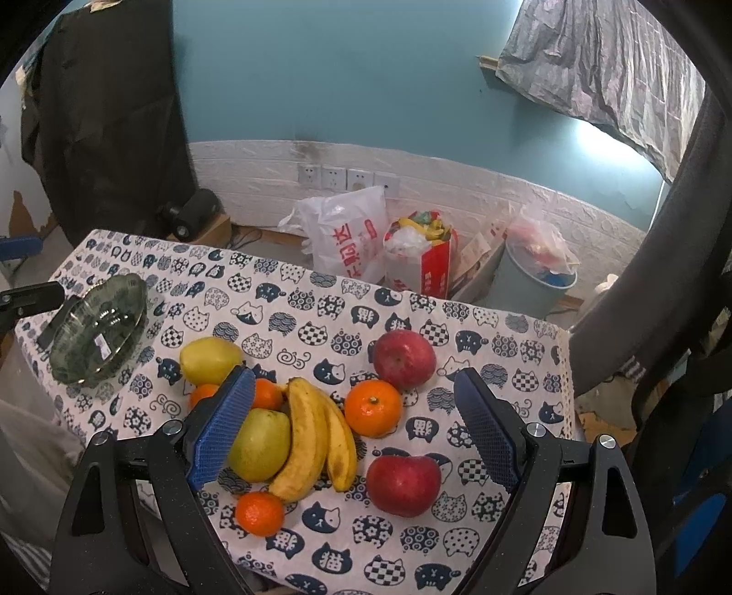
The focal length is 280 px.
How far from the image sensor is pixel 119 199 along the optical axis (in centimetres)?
65.9

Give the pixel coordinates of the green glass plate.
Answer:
(98, 330)

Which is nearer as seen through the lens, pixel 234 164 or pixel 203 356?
pixel 203 356

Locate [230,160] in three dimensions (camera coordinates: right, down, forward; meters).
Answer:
(-0.455, -0.503, 0.888)

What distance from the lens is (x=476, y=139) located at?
2.060 ft

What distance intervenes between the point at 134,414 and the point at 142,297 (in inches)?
7.19

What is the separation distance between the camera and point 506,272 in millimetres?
681

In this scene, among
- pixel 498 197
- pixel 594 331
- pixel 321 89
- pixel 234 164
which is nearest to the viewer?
pixel 594 331

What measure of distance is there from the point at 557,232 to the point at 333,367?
0.607 metres

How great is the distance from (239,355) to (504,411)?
1.019 ft

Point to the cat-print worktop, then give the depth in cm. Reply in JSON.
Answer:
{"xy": [320, 320], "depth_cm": 39.3}

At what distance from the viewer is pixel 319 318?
15.54 inches

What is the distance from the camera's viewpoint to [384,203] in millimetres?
833

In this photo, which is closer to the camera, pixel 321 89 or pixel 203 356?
pixel 203 356

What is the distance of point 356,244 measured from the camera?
0.814m

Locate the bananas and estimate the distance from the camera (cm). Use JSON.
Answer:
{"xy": [316, 439], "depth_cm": 24.5}

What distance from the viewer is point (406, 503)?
195mm

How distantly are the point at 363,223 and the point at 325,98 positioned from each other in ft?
1.296

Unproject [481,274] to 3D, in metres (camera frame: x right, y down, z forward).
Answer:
(0.379, -0.066, 0.773)

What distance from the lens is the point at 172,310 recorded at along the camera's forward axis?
1.237 feet
